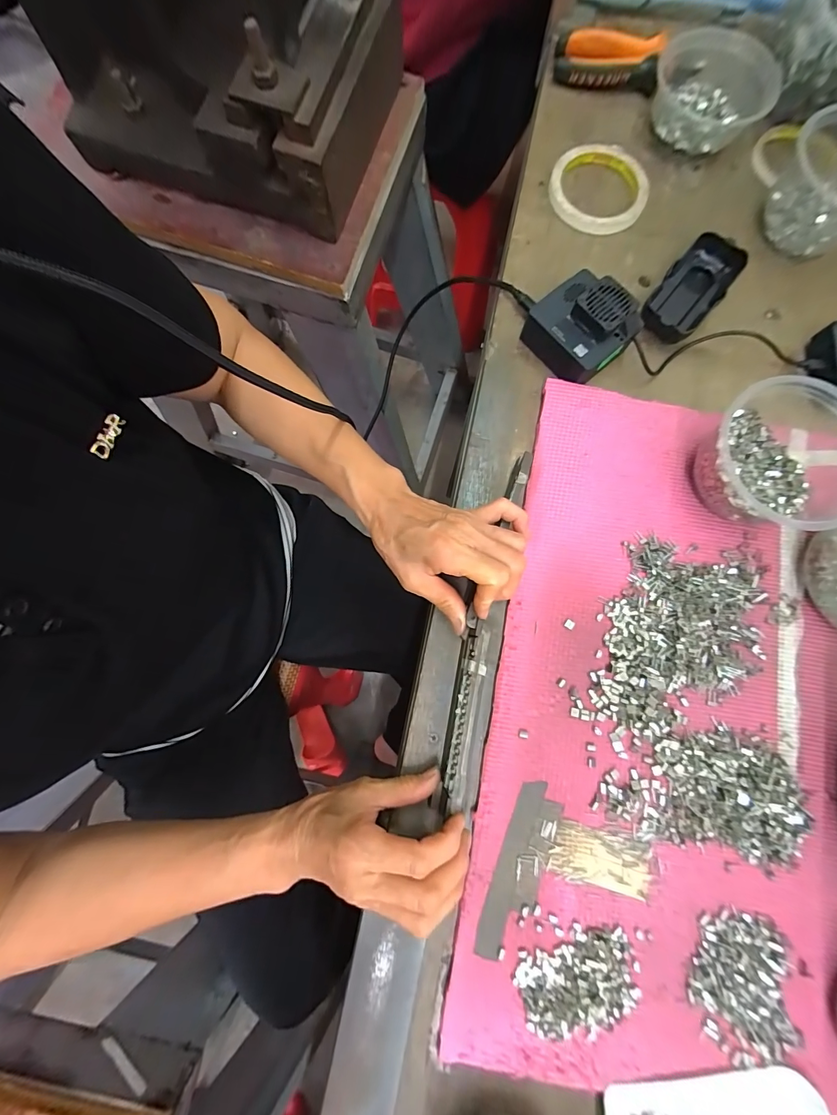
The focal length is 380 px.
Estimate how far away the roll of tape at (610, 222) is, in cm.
38.8
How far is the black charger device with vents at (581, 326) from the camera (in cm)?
34.5
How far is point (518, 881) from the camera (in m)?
0.283
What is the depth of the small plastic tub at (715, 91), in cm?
38.8
